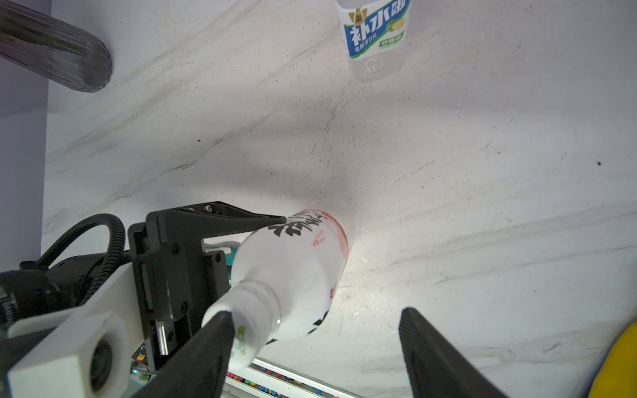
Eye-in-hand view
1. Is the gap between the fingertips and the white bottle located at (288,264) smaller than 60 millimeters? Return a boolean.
true
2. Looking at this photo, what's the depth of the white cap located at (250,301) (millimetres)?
103 millimeters
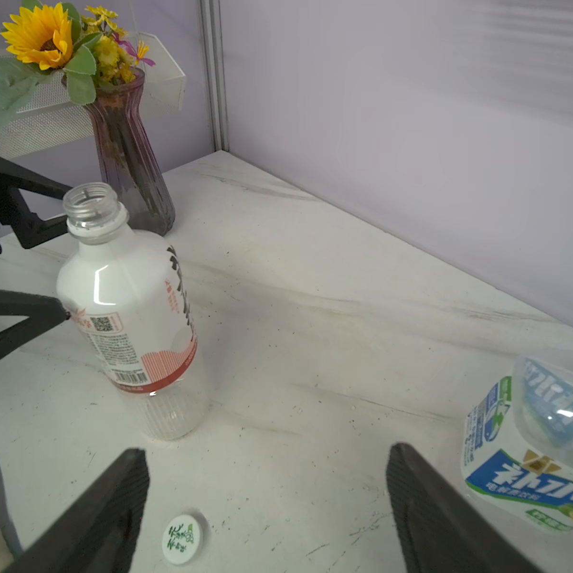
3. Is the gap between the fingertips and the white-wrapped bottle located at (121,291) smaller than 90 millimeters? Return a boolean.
false
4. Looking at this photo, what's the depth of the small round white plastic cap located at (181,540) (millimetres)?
245 millimeters
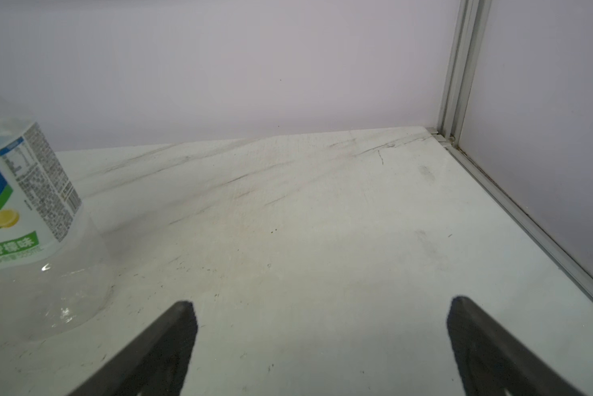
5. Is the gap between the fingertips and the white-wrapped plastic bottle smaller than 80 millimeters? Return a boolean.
false
